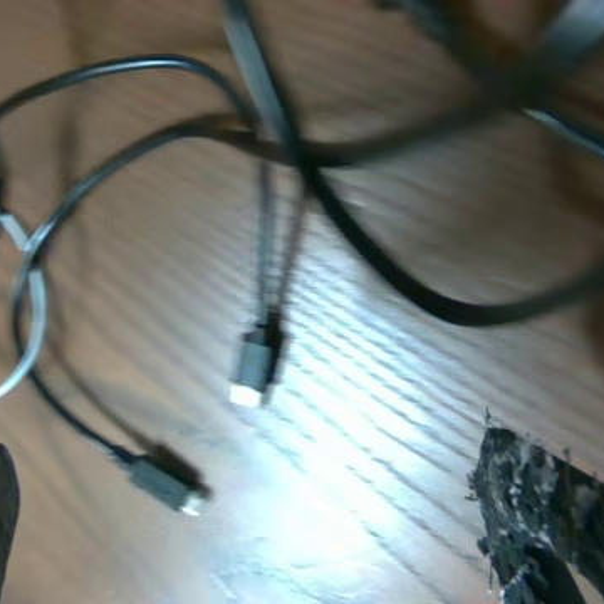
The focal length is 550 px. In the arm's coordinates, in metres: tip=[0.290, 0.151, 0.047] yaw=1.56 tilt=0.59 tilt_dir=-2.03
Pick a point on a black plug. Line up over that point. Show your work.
Black plug: at (260, 346)
Going straight down, the gripper lands at: (350, 393)
Offset right in the picture ≈ -0.025 m
Offset up in the picture ≈ 0.011 m
Picture right, in the arm's axes = (cos(yaw), sin(yaw)) = (cos(1.56), sin(1.56)) = (0.011, 1.000)
Picture up, in the arm's axes = (-sin(yaw), cos(yaw)) = (-1.000, 0.011)
Move = offset right × picture right + offset up × picture up = -0.025 × (0.011, 1.000) + 0.011 × (-1.000, 0.011) = (-0.011, -0.025) m
Goal = tip + move = (0.290, 0.151) + (-0.011, -0.025) = (0.279, 0.126) m
Distance to move = √((-0.011)² + (-0.025)²) = 0.027 m
Lined up already (within 0.02 m)? 0.027 ≥ 0.02, so no
